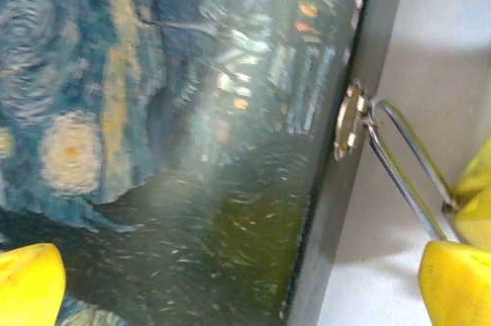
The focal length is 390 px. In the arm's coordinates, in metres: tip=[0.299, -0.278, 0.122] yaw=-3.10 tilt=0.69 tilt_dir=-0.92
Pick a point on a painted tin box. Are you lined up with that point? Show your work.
Painted tin box: at (165, 80)
Where the gripper would land if lowered vertically: (267, 248)
Error right in the image: about -0.033 m
Error up in the image: about 0.050 m
Image right, in the arm's axes = (cos(yaw), sin(yaw)) = (cos(-3.10), sin(-3.10)) = (-0.999, -0.042)
Image up, in the arm's axes = (-sin(yaw), cos(yaw)) = (0.042, -0.999)
Move = error right * image right + error up * image up = -0.033 * (-0.999, -0.042) + 0.050 * (0.042, -0.999) = (0.035, -0.049) m
New position = tip + move = (0.299, -0.278) + (0.035, -0.049) = (0.334, -0.327) m
Distance to move = sqrt(0.035^2 + (-0.049)^2) = 0.060 m
Lined up (within 0.02 m)? 0.060 >= 0.02, so no
